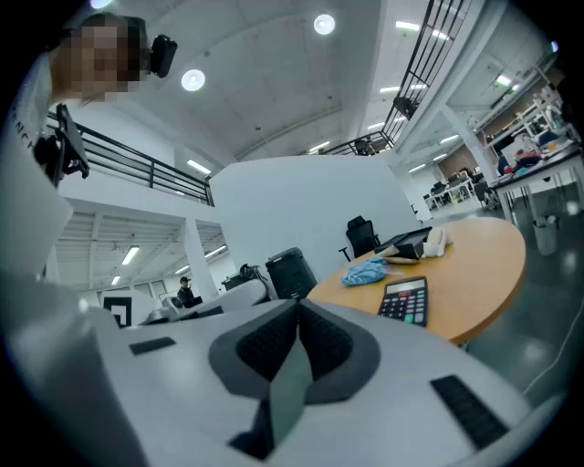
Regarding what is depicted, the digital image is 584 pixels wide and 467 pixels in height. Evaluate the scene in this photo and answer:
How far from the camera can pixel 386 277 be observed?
493 mm

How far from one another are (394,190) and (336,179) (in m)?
1.289

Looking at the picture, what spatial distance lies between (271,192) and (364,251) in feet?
7.302

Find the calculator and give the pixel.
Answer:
(405, 300)

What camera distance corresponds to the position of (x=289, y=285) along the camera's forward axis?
2007mm

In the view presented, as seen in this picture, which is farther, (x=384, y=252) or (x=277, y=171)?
(x=277, y=171)

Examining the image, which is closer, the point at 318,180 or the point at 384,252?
the point at 384,252

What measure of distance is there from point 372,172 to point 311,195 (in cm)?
143.1

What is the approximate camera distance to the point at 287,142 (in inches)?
236.03

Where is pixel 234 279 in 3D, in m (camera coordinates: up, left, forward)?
(-0.774, 0.999, 2.109)

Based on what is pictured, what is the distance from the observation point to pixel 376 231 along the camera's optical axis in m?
2.494

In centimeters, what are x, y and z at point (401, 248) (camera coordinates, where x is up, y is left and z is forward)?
(-7.0, -48.1, 52.4)

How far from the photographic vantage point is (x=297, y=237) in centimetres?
275.8

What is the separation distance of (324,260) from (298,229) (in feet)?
2.621

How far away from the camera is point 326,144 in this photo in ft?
21.862

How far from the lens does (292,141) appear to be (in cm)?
603.4

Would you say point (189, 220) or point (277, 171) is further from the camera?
point (277, 171)

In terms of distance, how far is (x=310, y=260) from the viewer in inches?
105.64
